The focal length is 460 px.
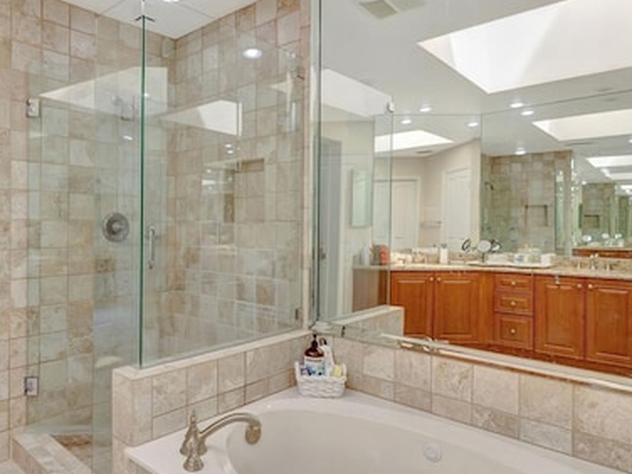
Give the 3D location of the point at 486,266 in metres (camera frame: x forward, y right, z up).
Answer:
(2.01, 0.66, -0.12)

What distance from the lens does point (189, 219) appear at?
97.6 inches

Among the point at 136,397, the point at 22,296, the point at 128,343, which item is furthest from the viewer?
the point at 22,296

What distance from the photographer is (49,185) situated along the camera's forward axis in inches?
93.7

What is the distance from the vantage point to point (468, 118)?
2.05m

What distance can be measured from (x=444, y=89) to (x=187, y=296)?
1.59m

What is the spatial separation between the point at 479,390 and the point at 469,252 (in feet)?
1.78

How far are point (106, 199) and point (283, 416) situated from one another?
1.35 meters

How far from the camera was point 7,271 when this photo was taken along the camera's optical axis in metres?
2.18

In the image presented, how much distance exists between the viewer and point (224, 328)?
234 centimetres

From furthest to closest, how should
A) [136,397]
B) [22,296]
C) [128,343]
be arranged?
[22,296]
[128,343]
[136,397]

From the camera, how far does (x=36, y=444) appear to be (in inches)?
84.6

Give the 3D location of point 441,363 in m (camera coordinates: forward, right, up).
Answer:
(1.95, 0.48, -0.51)

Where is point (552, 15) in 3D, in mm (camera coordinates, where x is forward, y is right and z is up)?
(1879, 840, 812)

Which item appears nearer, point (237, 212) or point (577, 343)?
point (577, 343)

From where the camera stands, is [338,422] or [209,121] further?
[209,121]

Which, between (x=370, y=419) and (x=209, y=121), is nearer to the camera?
(x=370, y=419)

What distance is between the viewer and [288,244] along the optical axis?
8.11 ft

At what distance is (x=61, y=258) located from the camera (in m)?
2.44

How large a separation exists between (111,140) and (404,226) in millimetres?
1500

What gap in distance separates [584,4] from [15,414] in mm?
3111

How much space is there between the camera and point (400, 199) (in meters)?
2.21

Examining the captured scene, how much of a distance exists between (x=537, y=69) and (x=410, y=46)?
568mm
